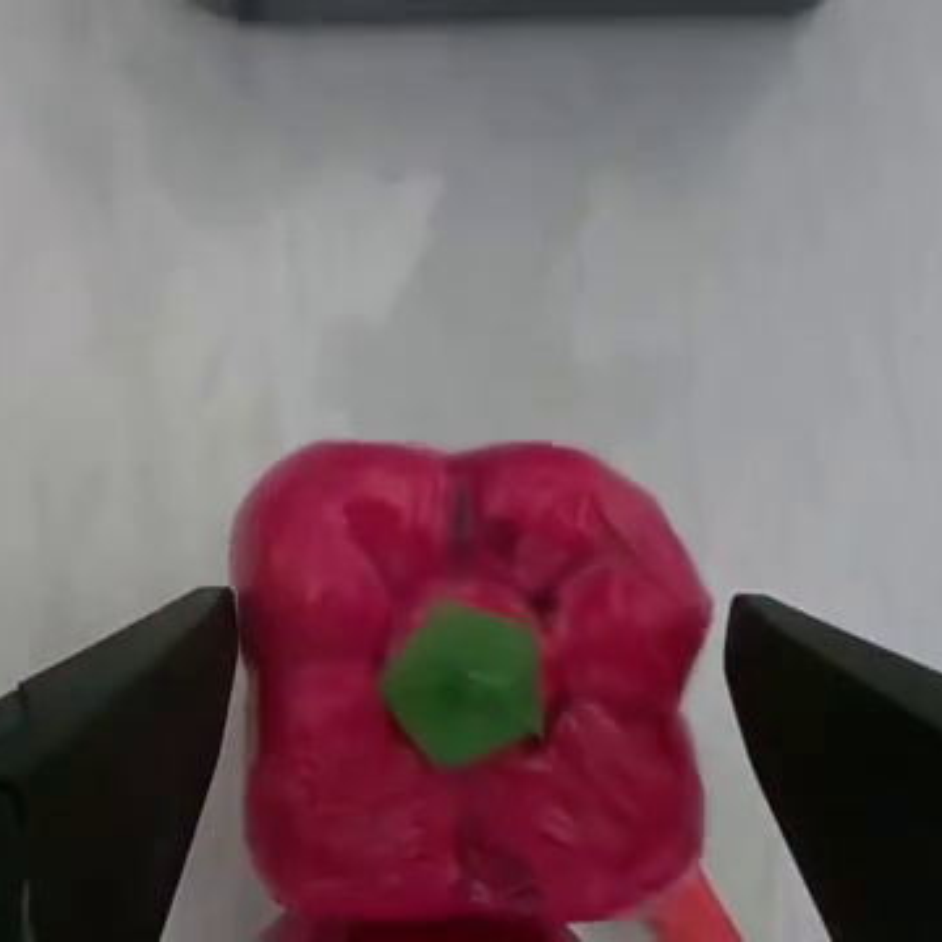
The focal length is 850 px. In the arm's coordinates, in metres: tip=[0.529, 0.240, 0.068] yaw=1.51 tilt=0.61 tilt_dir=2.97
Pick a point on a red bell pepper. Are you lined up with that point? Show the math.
Red bell pepper: pixel (474, 681)
Spot straight below the gripper: (492, 619)
Gap right in the picture ≈ -0.006 m
Gap up in the picture ≈ -0.007 m
Picture right, in the arm's axes = (cos(yaw), sin(yaw)) = (cos(1.51), sin(1.51)) = (0.061, 0.998)
Picture up, in the arm's axes = (-sin(yaw), cos(yaw)) = (-0.998, 0.061)
Move = gap right × picture right + gap up × picture up = -0.006 × (0.061, 0.998) + (-0.007) × (-0.998, 0.061) = (0.007, -0.006) m
New position = tip + move = (0.529, 0.240) + (0.007, -0.006) = (0.536, 0.234) m
Length of the move = √(0.007² + (-0.006)²) = 0.009 m
Lined up (within 0.02 m)? 0.009 < 0.02, so yes
